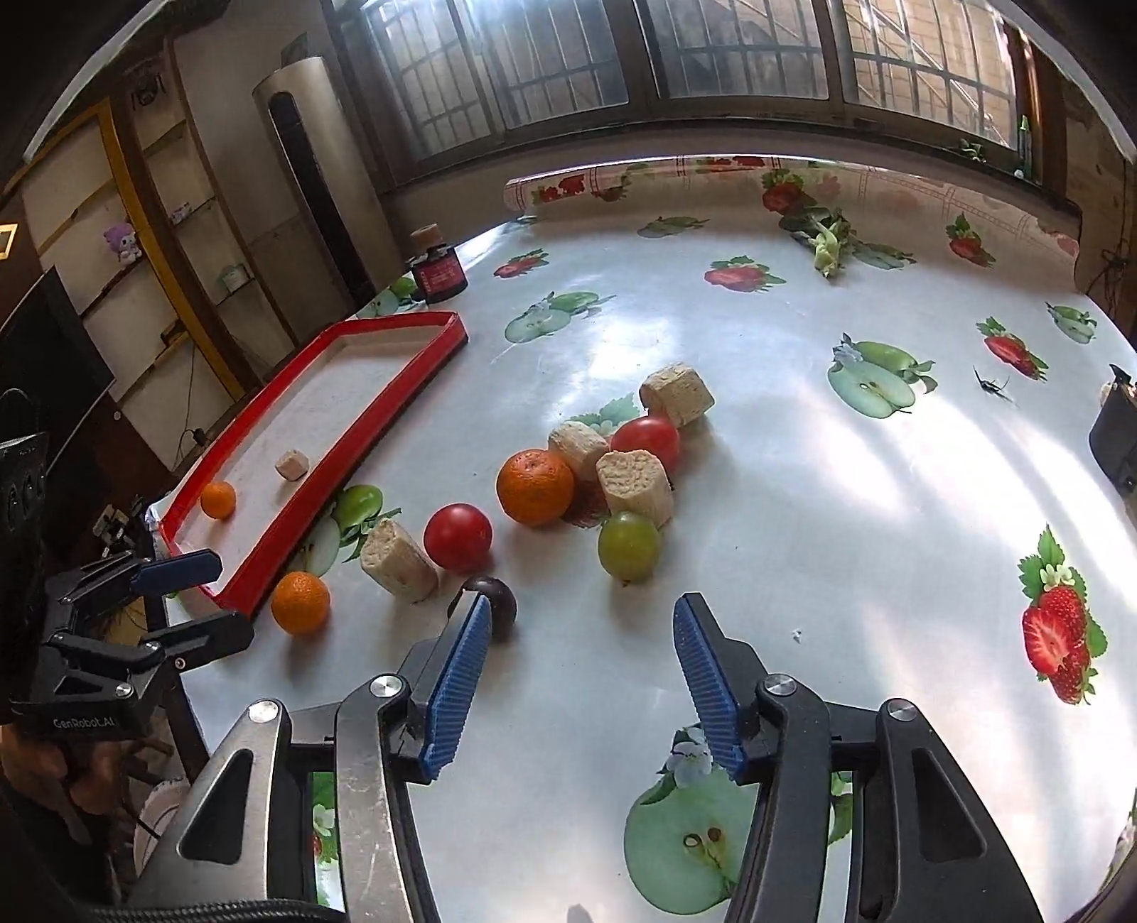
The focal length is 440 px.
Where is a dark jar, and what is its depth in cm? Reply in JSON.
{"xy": [435, 270], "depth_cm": 44.2}
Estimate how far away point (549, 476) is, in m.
0.197
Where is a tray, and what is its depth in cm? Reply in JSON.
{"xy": [353, 379], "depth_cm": 37.6}
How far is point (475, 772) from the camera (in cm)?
14.1
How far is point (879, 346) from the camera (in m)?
0.248
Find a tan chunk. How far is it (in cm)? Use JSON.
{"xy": [633, 478], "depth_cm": 18.2}
